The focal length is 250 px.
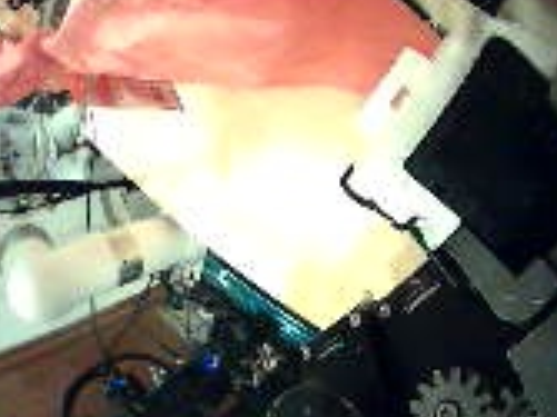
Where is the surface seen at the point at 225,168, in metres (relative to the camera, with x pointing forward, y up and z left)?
(0.334, 0.053, 0.073)

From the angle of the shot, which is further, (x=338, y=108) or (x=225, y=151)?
(x=225, y=151)

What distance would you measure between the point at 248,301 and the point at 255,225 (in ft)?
0.616

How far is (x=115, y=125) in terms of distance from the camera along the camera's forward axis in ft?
1.551

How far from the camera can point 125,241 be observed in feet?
1.150

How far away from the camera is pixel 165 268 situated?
419 millimetres

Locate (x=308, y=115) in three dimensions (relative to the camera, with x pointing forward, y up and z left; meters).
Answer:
(0.257, 0.100, -0.033)

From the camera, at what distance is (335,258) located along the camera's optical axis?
0.925 ft

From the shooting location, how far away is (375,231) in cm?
25.2

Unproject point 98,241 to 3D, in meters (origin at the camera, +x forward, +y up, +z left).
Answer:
(0.324, -0.057, 0.265)

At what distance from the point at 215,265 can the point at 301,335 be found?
7.76 inches

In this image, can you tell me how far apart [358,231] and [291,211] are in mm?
80

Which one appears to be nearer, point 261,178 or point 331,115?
point 331,115

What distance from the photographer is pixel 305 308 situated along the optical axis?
1.049 feet

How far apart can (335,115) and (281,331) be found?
360 mm

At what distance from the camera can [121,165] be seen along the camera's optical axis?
48.3 cm

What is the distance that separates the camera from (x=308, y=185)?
27.7 cm

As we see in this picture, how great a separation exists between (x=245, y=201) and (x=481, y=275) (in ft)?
0.933

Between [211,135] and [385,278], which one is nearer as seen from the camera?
[385,278]

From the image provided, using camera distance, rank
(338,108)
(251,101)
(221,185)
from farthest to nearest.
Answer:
(221,185)
(251,101)
(338,108)

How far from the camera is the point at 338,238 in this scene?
10.79 inches

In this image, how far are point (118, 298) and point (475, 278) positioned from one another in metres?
1.904

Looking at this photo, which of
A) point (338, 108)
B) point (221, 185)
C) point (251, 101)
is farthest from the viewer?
point (221, 185)
